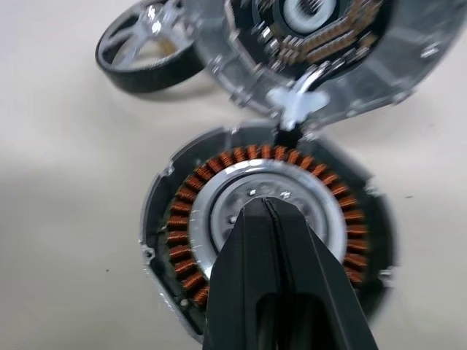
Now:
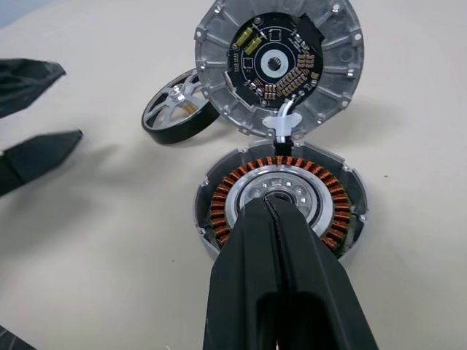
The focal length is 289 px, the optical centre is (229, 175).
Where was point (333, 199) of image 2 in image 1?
[346, 231]
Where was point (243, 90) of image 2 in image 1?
[249, 38]
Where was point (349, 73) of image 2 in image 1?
[428, 50]
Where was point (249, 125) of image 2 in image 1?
[247, 94]
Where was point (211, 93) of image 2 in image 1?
[198, 31]
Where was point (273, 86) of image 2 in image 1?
[298, 41]
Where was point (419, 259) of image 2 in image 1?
[439, 330]
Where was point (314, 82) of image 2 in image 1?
[365, 49]
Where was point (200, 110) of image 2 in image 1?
[180, 54]
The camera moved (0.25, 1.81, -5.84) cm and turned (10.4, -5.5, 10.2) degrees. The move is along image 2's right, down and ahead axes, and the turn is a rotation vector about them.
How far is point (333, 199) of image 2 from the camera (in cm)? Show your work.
Match in image 1: (346, 231)
Lens distortion: small
Without the rotation = (346, 231) rotated by (-10.4, 5.5, -10.2) degrees = (400, 265)
Shift in x = 400 − 333 = 67 px
Pixels from centre = 400 − 229 = 171 px
Depth = (focal length × move right − pixels from centre × move ahead) ÷ shift = (289 × 0.25 − 171 × (-5.84)) ÷ 67 = (72.25 − (-998.64)) ÷ 67 = 1070.89 ÷ 67 = 16.0 cm
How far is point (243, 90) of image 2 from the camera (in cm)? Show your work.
Match in image 1: (249, 38)
Lens distortion: small
Without the rotation = (249, 38) rotated by (-10.4, 5.5, -10.2) degrees = (256, 93)
Shift in x = 256 − 243 = 13 px
Pixels from centre = 256 − 229 = 27 px
Depth = (focal length × move right − pixels from centre × move ahead) ÷ shift = (289 × 0.25 − 27 × (-5.84)) ÷ 13 = (72.25 − (-157.68)) ÷ 13 = 229.93 ÷ 13 = 17.7 cm
